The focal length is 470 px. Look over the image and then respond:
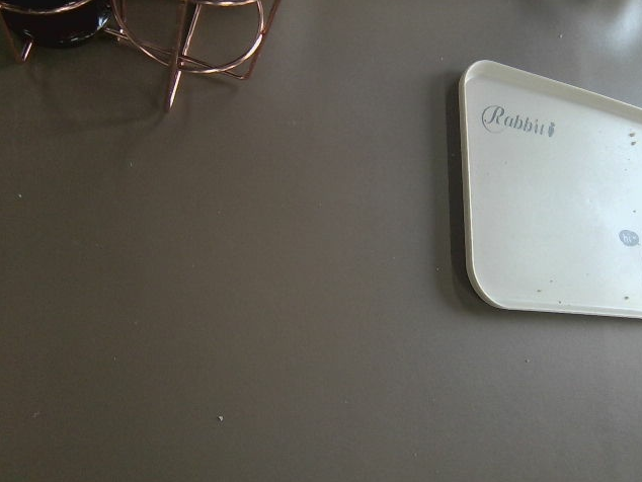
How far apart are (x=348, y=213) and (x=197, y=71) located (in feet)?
0.473

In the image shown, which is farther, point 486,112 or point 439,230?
point 486,112

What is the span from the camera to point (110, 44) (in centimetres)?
30.9

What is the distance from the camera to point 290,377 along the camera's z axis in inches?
12.15

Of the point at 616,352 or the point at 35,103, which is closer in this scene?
the point at 35,103

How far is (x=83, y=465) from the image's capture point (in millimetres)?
256

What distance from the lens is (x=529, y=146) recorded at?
0.431 metres

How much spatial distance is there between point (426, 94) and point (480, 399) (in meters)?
0.251

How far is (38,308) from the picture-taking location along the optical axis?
0.264 metres

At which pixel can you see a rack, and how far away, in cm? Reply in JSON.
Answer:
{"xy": [216, 37], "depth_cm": 33.8}

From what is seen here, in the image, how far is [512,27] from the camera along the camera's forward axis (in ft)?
1.504

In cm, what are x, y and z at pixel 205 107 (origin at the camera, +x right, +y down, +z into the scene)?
(-8.0, -9.1, 32.4)

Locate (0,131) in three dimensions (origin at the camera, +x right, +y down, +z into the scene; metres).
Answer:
(-0.187, -0.064, 0.275)

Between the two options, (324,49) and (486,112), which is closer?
(324,49)

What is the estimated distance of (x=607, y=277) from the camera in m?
0.434

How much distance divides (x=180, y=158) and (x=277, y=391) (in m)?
0.165

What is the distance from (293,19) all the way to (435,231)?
0.653 feet

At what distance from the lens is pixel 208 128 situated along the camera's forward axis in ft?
1.058
